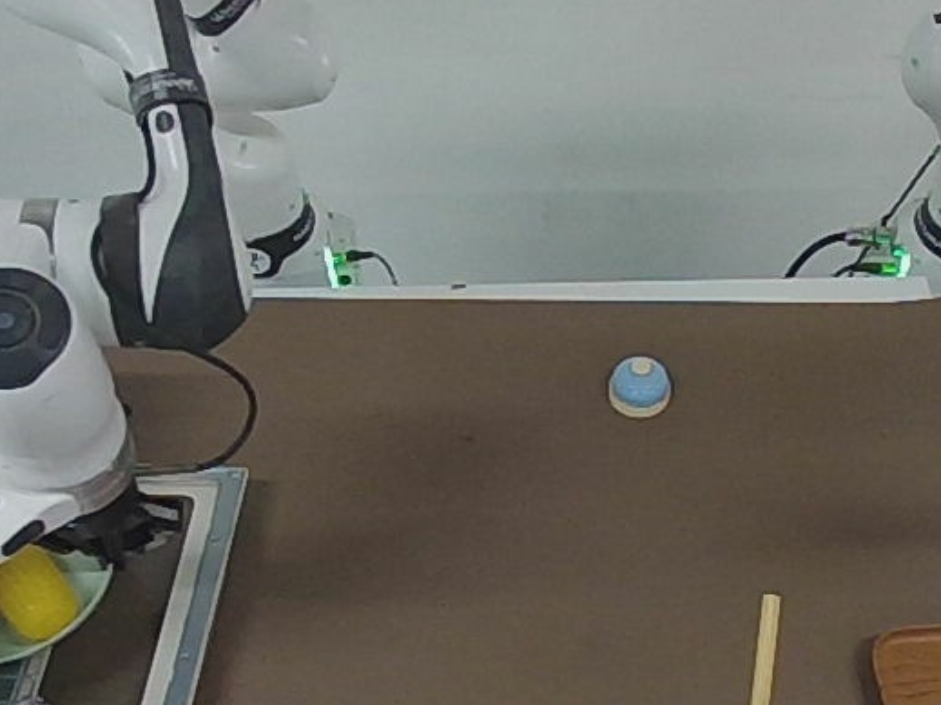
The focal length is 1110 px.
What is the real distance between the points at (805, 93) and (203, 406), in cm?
109.6
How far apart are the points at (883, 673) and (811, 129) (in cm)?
114.0
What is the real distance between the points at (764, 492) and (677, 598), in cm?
15.5
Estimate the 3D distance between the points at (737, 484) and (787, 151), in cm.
95.3
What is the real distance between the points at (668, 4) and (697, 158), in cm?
28.0
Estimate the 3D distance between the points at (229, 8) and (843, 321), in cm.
69.3
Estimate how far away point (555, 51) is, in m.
1.68
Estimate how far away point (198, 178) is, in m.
0.72
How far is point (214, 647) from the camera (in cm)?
97.7
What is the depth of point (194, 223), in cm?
70.6
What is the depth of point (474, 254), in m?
1.99
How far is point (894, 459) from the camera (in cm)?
112.1
